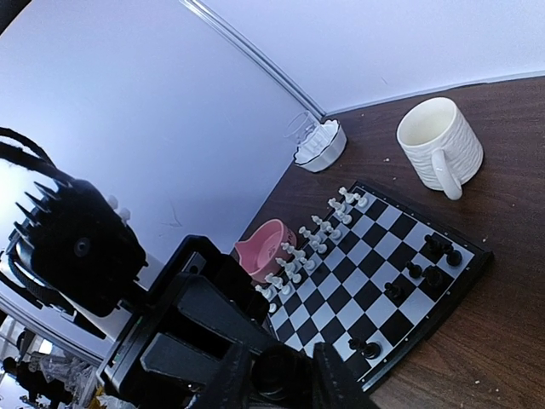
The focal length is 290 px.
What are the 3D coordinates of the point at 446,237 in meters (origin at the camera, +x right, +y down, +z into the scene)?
(0.192, 0.040, 0.286)

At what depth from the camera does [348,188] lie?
0.52m

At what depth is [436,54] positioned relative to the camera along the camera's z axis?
0.43 metres

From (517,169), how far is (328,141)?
0.42 metres

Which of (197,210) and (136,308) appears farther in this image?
(197,210)

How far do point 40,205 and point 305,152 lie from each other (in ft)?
2.03

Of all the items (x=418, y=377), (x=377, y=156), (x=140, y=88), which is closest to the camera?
(x=418, y=377)

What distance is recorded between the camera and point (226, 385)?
0.214 ft

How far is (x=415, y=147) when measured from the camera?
312 mm

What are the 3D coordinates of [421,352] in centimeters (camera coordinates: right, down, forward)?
(14.8, 15.4, 24.3)

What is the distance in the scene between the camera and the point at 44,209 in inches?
2.68

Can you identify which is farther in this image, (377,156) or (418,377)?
(377,156)

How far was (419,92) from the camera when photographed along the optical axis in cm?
52.4

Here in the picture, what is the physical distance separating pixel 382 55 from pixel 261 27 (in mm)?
338

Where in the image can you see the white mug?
(433,141)

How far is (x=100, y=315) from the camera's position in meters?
0.09

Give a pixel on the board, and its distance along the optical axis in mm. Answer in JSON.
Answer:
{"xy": [358, 273], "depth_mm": 361}

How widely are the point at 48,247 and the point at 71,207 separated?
1.5cm

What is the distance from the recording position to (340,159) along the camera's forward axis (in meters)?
0.61
